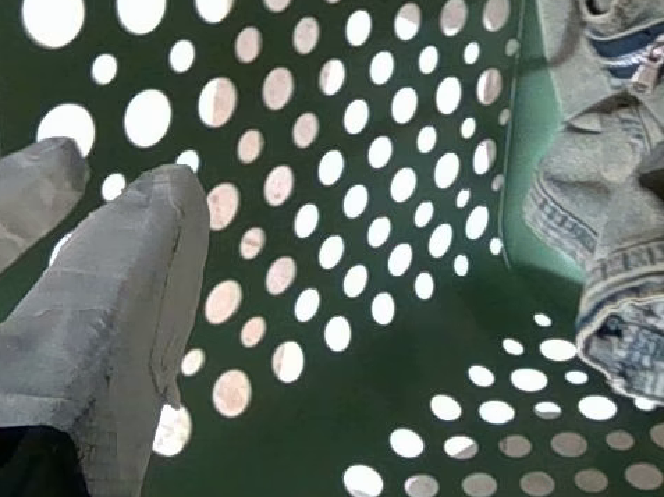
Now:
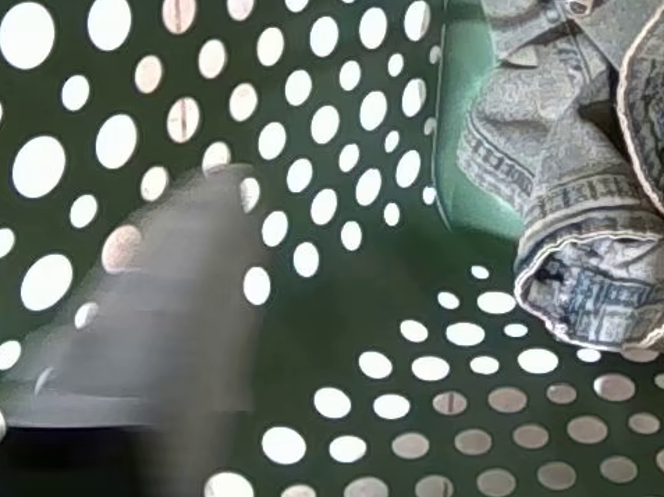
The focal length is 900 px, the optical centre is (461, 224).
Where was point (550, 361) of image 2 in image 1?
[609, 408]
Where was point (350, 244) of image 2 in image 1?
[422, 293]
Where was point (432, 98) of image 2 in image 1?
[501, 156]
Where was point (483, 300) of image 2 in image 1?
[546, 347]
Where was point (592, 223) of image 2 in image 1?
[650, 287]
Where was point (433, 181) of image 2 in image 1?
[500, 233]
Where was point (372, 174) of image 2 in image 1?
[444, 229]
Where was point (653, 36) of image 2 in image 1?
out of view
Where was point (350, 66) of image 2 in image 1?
[427, 130]
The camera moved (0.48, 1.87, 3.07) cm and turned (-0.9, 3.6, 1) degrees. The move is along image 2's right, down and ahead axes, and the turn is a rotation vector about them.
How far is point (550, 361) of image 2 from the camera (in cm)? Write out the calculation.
Match in image 1: (609, 408)
Lens distortion: small
Corrected for the turn = (609, 408) rotated by (0.9, -3.6, -1) degrees = (554, 390)
Disparity in y = 390 - 361 = 29 px
Pixels from centre = 390 - 224 = 166 px
Depth = (focal length × move down - pixels from centre × move ahead) / disparity = (900 × 1.87 - 166 × 3.07) / 29 = (1683 - 509.62) / 29 = 1173.38 / 29 = 40.5 cm
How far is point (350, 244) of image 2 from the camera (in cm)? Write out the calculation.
Match in image 1: (422, 293)
Lens distortion: small
Corrected for the turn = (422, 293) rotated by (0.9, -3.6, -1) degrees = (366, 280)
Disparity in y = 280 - 244 = 36 px
Pixels from centre = 280 - 224 = 56 px
Depth = (focal length × move down - pixels from centre × move ahead) / disparity = (900 × 1.87 - 56 × 3.07) / 36 = (1683 - 171.92) / 36 = 1511.08 / 36 = 42.0 cm
